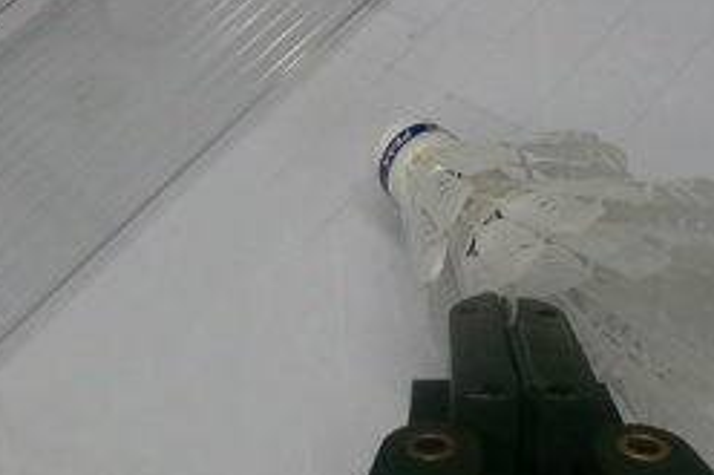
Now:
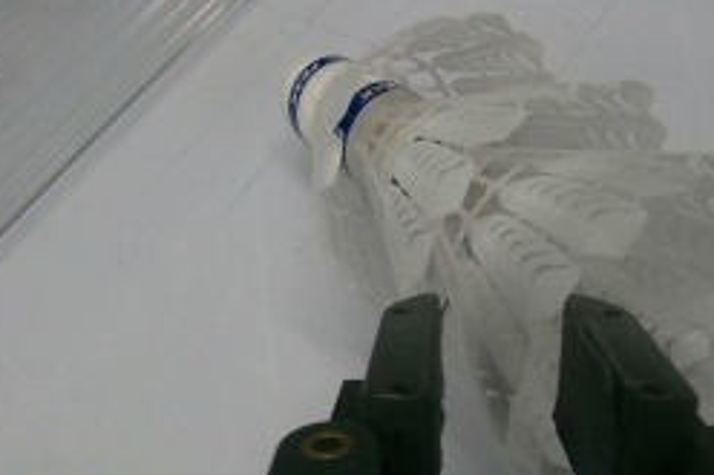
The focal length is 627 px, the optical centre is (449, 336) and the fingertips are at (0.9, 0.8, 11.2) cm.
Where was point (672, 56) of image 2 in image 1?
out of view
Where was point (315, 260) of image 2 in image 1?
[389, 298]
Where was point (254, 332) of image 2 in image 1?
[330, 360]
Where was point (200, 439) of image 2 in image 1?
[278, 454]
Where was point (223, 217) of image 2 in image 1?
[304, 248]
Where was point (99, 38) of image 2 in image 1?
[195, 70]
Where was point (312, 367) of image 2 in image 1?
[381, 397]
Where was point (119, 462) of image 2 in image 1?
[204, 469]
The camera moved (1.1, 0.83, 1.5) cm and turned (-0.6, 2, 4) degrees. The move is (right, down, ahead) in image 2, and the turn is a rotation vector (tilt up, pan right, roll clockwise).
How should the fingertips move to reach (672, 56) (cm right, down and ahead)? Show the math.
Same point in image 1: out of view, so can't triangulate
Estimated depth ~ 17.1 cm
Right of the camera = (x - centre x) * depth / focal length = (672 - 449) * 17.1 / 627 = 6.1 cm
Down from the camera = (y - centre y) * depth / focal length = (56 - 336) * 17.1 / 627 = -7.6 cm
From the fingertips = (right, down, depth) - fingertips = (6.1, -7.6, 17.1) - (0.9, 0.8, 11.2) = (5.2, -8.4, 5.9) cm
Would the fingertips close on that exact spot? no
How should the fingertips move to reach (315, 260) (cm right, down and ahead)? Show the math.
Same point in image 1: (389, 298)
Lens distortion: small
Corrected for the turn = (389, 298) rotated by (0.6, -2, -4) degrees = (364, 296)
Disparity in x = 364 - 315 = 49 px
Pixels from centre = 364 - 449 = -85 px
Depth = (focal length * move right - pixels from centre * move ahead) / disparity = (627 * 1.1 - (-85) * 1.5) / 49 = (689.7 - (-127.5)) / 49 = 817.2 / 49 = 16.7 cm
Right of the camera = (x - centre x) * depth / focal length = (315 - 449) * 16.7 / 627 = -3.6 cm
Down from the camera = (y - centre y) * depth / focal length = (260 - 336) * 16.7 / 627 = -2.0 cm
From the fingertips = (right, down, depth) - fingertips = (-3.6, -2.0, 16.7) - (0.9, 0.8, 11.2) = (-4.5, -2.8, 5.5) cm
Would the fingertips close on that exact spot? no
